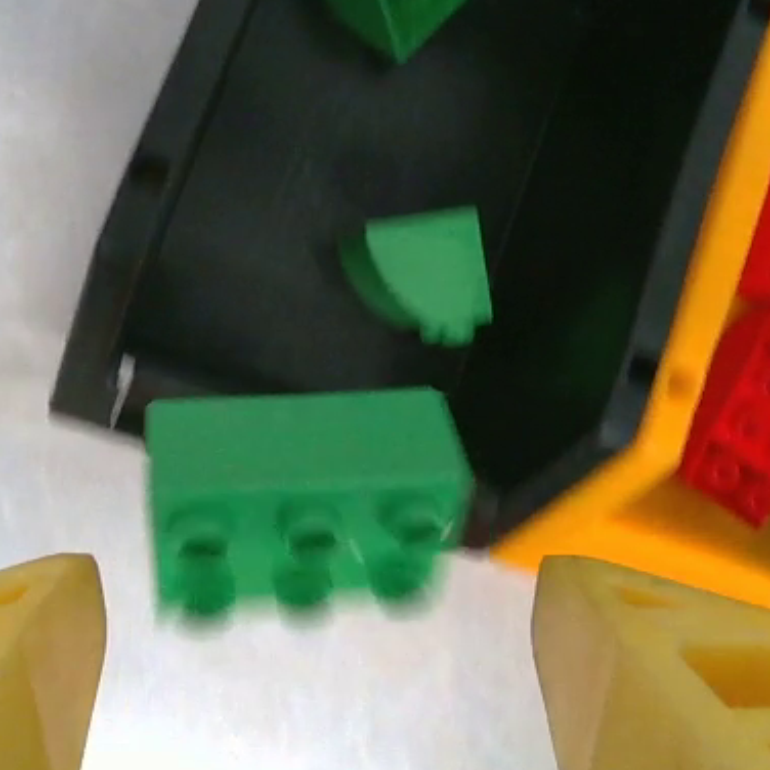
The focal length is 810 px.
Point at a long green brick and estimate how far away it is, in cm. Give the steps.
Pixel: (302, 500)
Edge pixels: (150, 512), (469, 496)
Apparent size = sqrt((469 - 150)**2 + (512 - 496)**2) = 319 px
True size ~ 3.8 cm
Distance = focal length * true size / apparent size = 810 * 3.8 / 319 = 9.6 cm
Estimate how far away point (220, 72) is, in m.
0.156
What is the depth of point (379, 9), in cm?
21.6
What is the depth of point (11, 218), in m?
0.219
